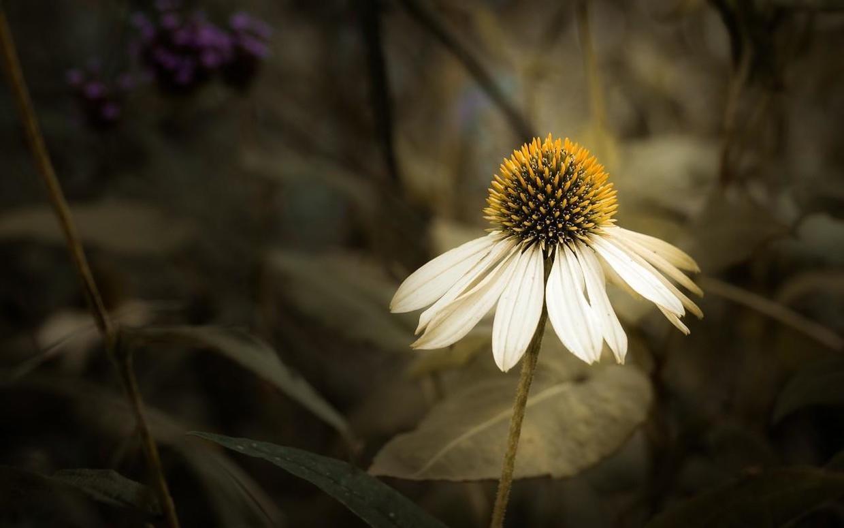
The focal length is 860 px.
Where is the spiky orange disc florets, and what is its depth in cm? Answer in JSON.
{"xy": [551, 193], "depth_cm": 22.3}
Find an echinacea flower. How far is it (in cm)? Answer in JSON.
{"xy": [575, 256], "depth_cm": 21.2}
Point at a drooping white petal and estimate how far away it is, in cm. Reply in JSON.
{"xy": [519, 310], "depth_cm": 19.5}
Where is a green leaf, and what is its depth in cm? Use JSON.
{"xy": [547, 432], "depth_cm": 23.1}
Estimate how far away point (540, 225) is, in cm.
21.7
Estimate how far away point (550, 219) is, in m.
0.22
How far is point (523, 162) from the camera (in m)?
0.23
